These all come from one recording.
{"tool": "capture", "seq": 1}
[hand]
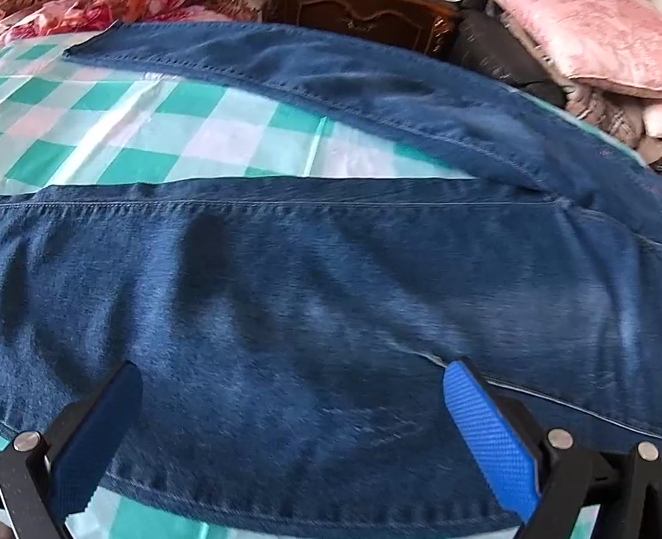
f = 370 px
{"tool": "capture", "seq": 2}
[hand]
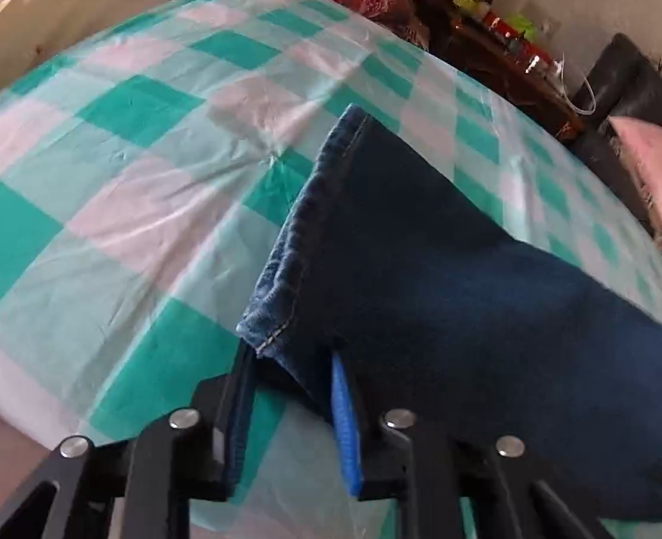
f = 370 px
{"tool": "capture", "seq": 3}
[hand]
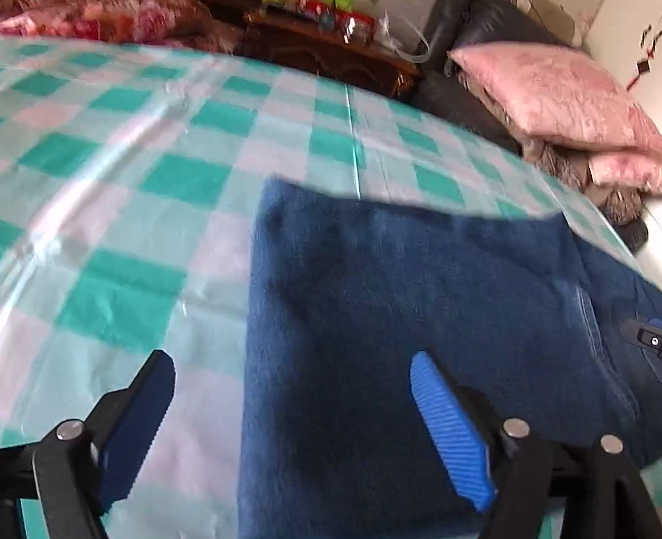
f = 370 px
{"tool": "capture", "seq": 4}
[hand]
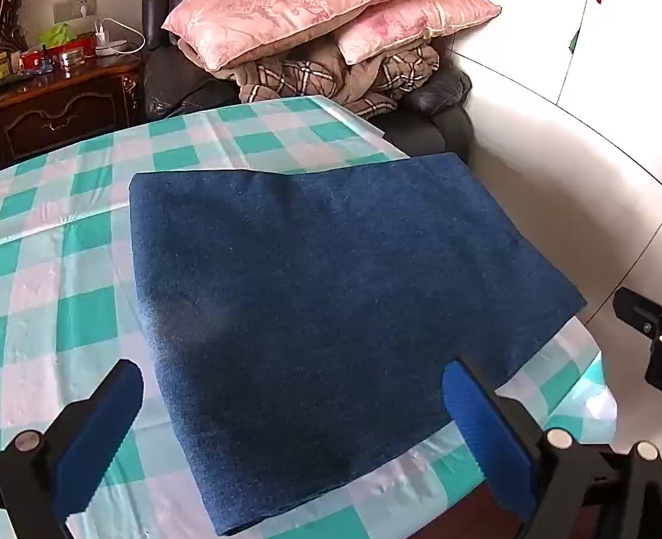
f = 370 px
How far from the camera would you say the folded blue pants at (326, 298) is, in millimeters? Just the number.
245

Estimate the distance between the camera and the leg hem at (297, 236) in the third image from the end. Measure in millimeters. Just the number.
130

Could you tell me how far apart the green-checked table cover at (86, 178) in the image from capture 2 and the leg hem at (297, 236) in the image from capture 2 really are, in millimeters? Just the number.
103

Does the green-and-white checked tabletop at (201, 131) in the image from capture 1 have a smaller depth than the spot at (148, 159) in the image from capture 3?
no

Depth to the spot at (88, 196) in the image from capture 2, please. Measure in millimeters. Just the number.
132

